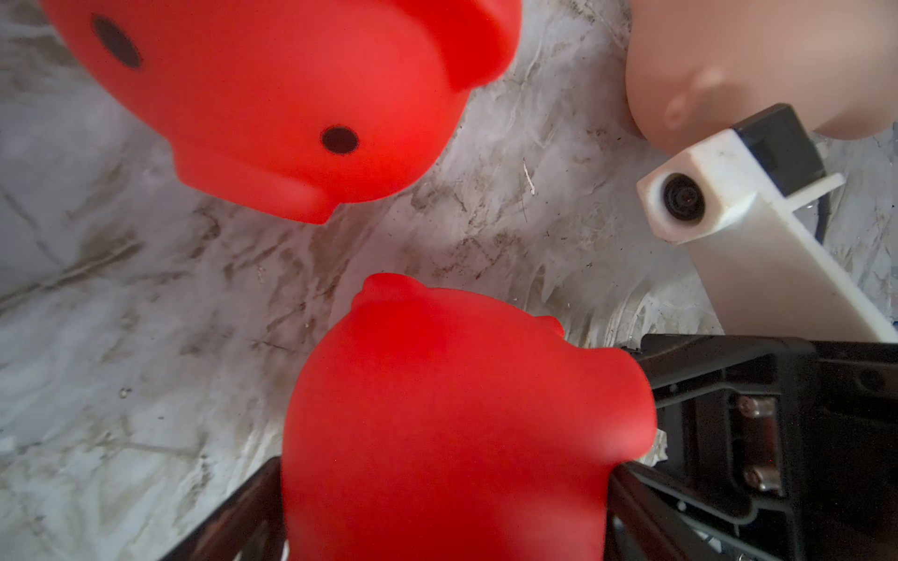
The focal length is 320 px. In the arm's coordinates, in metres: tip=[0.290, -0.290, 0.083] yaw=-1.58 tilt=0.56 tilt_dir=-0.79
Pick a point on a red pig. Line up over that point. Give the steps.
Red pig: pixel (462, 398)
Going straight down, the gripper lands at: (443, 470)
Offset right in the picture ≈ -0.003 m
Offset up in the picture ≈ 0.029 m
Picture right, in the arm's axes = (cos(yaw), sin(yaw)) = (cos(-1.58), sin(-1.58)) = (-0.009, -1.000)
Picture up, in the arm's axes = (-sin(yaw), cos(yaw)) = (1.000, -0.009)
Move = offset right × picture right + offset up × picture up = -0.003 × (-0.009, -1.000) + 0.029 × (1.000, -0.009) = (0.029, 0.003) m
Target = tip + move = (0.290, -0.290) + (0.029, 0.003) = (0.319, -0.287) m
Distance to move = √(0.029² + 0.003²) = 0.029 m
Already lined up (within 0.02 m)? 0.029 ≥ 0.02, so no
